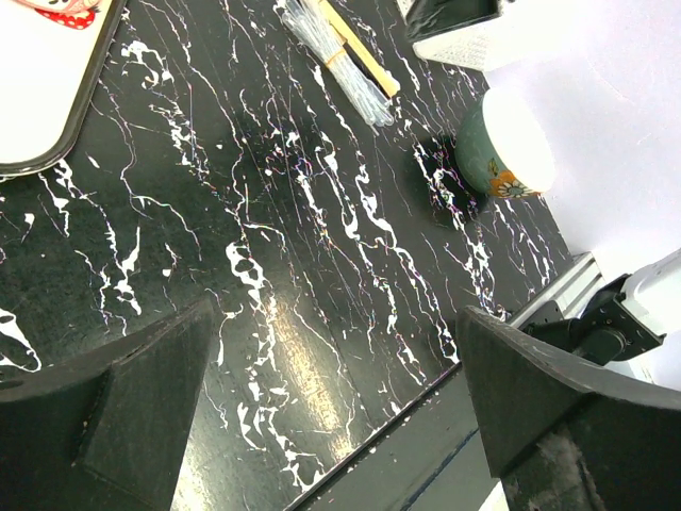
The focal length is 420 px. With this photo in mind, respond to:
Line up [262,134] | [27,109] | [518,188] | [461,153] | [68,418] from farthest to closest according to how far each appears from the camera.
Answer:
[461,153]
[518,188]
[262,134]
[27,109]
[68,418]

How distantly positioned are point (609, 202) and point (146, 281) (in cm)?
73.7

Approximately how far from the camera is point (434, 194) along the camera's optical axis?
1.729 feet

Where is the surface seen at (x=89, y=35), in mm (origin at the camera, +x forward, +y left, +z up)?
(316, 194, 173)

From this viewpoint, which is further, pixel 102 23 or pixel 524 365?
pixel 102 23

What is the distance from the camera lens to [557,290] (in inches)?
25.07

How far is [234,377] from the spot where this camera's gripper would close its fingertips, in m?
0.19

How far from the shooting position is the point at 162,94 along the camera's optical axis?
1.140 feet

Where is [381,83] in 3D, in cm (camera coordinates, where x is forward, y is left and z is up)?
(52.2, -5.0, 22.2)

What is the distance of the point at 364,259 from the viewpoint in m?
0.42

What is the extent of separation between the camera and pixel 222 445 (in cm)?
29.2

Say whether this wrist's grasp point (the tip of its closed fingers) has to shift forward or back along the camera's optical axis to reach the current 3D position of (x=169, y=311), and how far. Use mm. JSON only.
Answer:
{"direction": "forward", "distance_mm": 150}

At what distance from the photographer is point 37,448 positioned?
62 mm

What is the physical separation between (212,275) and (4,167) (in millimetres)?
146

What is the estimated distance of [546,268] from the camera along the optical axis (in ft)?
2.09

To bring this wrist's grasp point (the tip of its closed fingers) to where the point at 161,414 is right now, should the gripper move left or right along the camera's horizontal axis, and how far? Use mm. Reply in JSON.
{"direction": "left", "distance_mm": 44}

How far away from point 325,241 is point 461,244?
0.21 meters

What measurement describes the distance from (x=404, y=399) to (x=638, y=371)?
55.6 cm

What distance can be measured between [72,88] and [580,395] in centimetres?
35.3

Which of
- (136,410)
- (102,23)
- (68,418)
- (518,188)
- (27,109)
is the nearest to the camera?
(68,418)

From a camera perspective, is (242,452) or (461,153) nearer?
(242,452)

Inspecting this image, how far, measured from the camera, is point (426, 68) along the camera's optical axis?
60.8 cm

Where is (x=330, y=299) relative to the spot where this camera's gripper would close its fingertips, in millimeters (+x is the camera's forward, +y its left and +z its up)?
(235, 9, -18)

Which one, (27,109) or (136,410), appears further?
(27,109)

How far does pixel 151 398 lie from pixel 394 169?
0.43 m

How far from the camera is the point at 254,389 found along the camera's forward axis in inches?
12.53

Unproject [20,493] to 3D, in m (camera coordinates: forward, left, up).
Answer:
(0.063, 0.049, -0.036)
